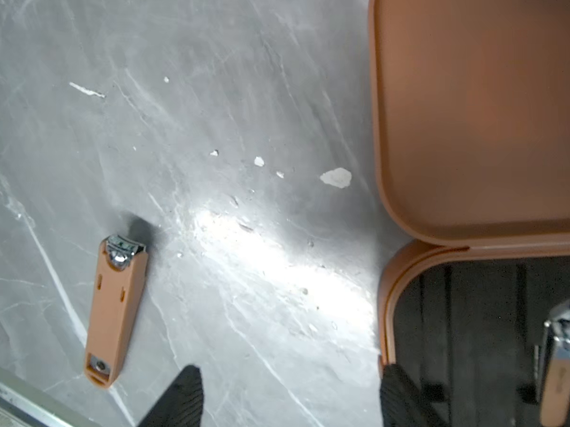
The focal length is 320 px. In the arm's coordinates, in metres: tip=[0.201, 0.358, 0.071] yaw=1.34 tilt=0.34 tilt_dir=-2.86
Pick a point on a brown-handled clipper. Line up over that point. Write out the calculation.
Brown-handled clipper: at (121, 254)
Spot straight below the gripper: (300, 291)
Offset right in the picture ≈ -0.086 m
Offset up in the picture ≈ 0.017 m
Picture right, in the arm's axes = (cos(yaw), sin(yaw)) = (cos(1.34), sin(1.34)) = (0.229, 0.973)
Picture up, in the arm's axes = (-sin(yaw), cos(yaw)) = (-0.973, 0.229)
Move = offset right × picture right + offset up × picture up = -0.086 × (0.229, 0.973) + 0.017 × (-0.973, 0.229) = (-0.036, -0.080) m
Goal = tip + move = (0.201, 0.358) + (-0.036, -0.080) = (0.165, 0.278) m
Length of the move = √((-0.036)² + (-0.080)²) = 0.088 m
Lined up already (within 0.02 m)? 0.088 ≥ 0.02, so no
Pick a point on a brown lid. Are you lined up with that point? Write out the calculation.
Brown lid: at (546, 35)
Spot straight below the gripper: (300, 291)
Offset right in the picture ≈ 0.084 m
Offset up in the picture ≈ 0.101 m
Picture right, in the arm's axes = (cos(yaw), sin(yaw)) = (cos(1.34), sin(1.34)) = (0.229, 0.973)
Picture up, in the arm's axes = (-sin(yaw), cos(yaw)) = (-0.973, 0.229)
Move = offset right × picture right + offset up × picture up = 0.084 × (0.229, 0.973) + 0.101 × (-0.973, 0.229) = (-0.079, 0.105) m
Goal = tip + move = (0.201, 0.358) + (-0.079, 0.105) = (0.122, 0.463) m
Length of the move = √((-0.079)² + 0.105²) = 0.131 m
Lined up (within 0.02 m)? 0.131 ≥ 0.02, so no
